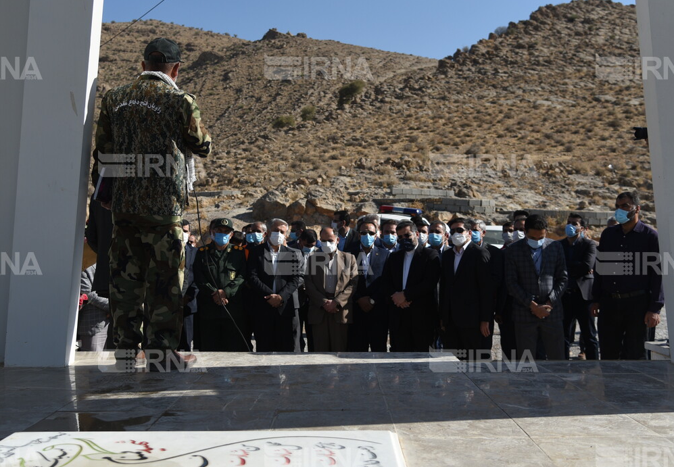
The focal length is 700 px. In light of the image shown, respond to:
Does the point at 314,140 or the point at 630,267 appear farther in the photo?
the point at 314,140

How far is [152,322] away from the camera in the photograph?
4.75 metres

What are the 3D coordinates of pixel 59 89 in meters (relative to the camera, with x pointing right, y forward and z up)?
(-1.94, 4.83, 1.01)

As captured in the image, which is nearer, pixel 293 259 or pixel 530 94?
pixel 293 259

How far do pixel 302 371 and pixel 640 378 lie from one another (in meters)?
2.30

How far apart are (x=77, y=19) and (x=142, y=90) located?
81 centimetres

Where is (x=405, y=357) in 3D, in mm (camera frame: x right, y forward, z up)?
(535, 5565, -978)

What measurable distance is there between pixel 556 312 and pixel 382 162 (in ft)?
108

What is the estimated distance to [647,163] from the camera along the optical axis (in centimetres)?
3766

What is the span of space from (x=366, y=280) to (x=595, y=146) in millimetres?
35762

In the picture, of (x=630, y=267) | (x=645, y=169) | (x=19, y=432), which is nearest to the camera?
(x=19, y=432)

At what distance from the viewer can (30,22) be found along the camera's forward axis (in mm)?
4814

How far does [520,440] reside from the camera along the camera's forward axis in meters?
3.34

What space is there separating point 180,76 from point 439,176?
3776 centimetres

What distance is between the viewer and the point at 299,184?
3499cm

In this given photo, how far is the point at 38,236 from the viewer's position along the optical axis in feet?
16.0

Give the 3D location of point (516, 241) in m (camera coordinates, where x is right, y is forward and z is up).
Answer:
(1.83, 7.25, -0.08)

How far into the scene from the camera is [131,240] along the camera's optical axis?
4.76 metres

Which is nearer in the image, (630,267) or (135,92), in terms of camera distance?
(135,92)

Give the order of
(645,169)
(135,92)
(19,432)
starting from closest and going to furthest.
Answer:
(19,432)
(135,92)
(645,169)

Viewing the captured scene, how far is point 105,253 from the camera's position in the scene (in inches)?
234

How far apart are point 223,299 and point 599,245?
3.98 metres

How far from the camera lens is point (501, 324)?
26.2ft
